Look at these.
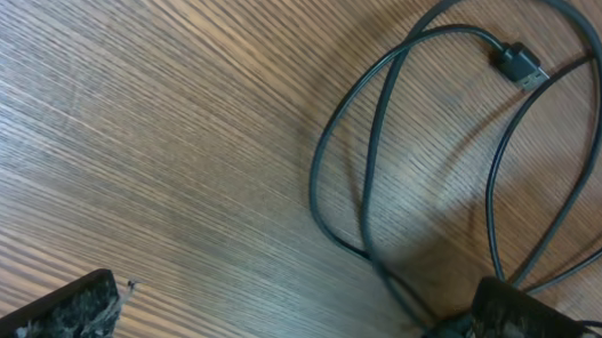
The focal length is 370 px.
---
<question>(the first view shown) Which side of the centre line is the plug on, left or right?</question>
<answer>right</answer>
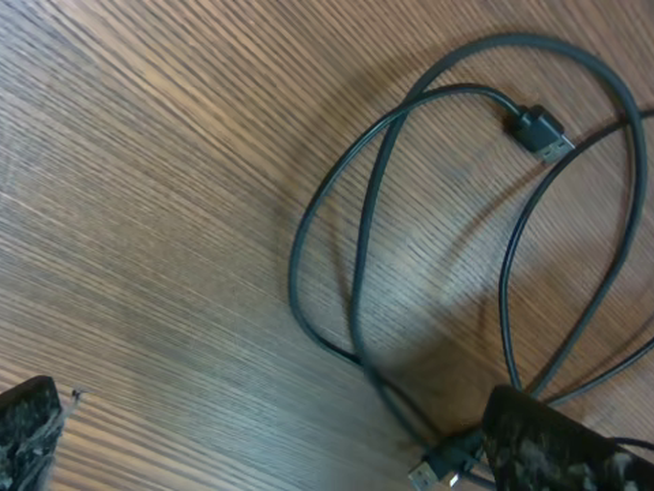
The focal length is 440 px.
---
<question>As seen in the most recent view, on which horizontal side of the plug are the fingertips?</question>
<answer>left</answer>
